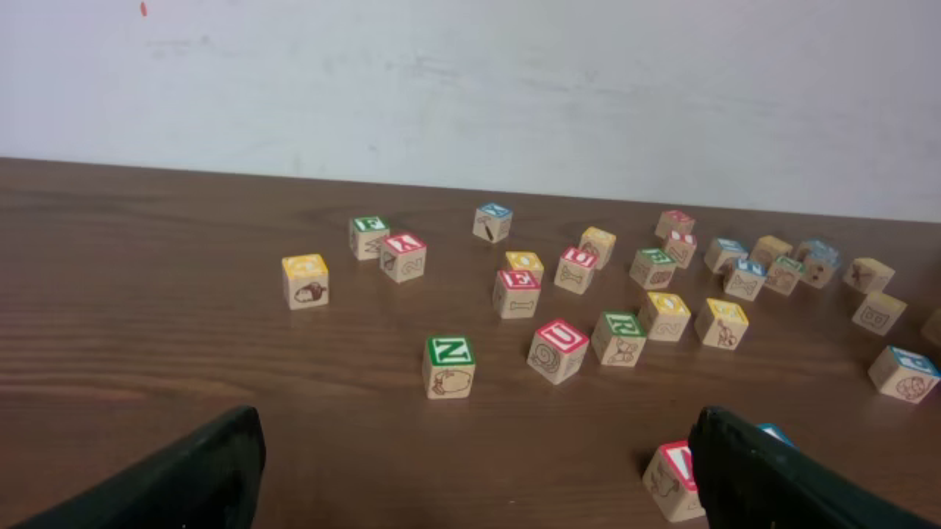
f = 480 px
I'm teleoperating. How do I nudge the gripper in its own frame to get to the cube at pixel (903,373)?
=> right: 0.344 meters, down: 0.173 meters, forward: 0.232 meters
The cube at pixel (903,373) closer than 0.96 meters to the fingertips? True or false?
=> true
